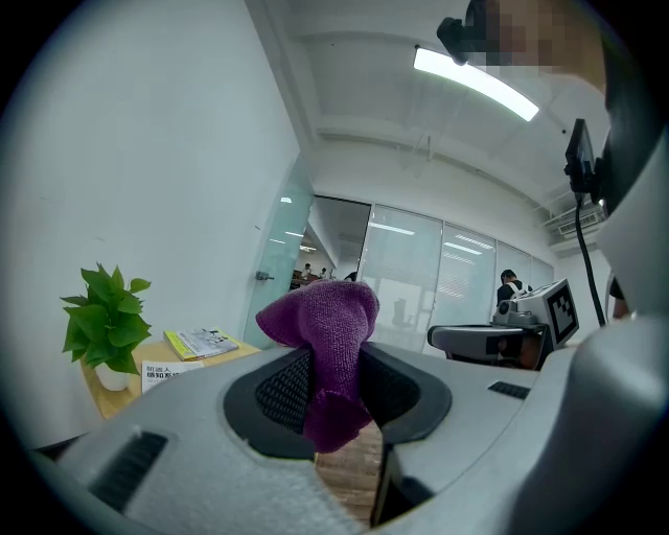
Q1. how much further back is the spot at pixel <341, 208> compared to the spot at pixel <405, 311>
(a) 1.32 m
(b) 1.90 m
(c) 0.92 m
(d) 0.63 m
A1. d

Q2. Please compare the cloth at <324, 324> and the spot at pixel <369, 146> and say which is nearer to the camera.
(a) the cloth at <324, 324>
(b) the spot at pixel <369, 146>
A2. a

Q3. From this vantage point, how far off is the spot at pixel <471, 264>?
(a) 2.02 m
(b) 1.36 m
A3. a

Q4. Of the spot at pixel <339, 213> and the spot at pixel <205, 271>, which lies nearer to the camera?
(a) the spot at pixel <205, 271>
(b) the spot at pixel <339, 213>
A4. a

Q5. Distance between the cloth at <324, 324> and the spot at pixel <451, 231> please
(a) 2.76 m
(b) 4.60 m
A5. a

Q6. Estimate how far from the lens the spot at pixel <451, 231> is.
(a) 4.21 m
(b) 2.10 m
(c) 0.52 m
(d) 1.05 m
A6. b

